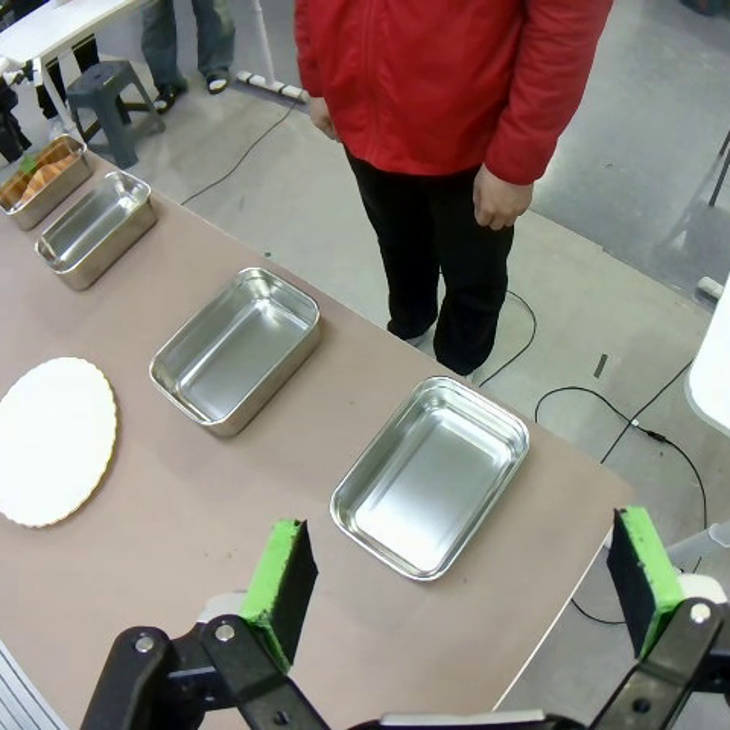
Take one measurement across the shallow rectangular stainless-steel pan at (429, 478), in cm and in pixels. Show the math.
Actual span ≈ 18.9 cm
Opposite edges: (374, 553), (486, 399)
Span in pixels = √((486 - 374)² + (553 - 399)²) = 190 px
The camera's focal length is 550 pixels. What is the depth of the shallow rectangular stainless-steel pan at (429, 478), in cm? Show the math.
Depth = focal length × actual span / span in pixels = 550 × 18.9 / 190 = 54.7 cm
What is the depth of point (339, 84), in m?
0.712
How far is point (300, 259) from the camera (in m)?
1.841
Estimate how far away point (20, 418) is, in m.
0.571
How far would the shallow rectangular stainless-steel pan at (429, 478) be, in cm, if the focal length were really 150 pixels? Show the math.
Depth = focal length × actual span / span in pixels = 150 × 18.9 / 190 = 14.9 cm
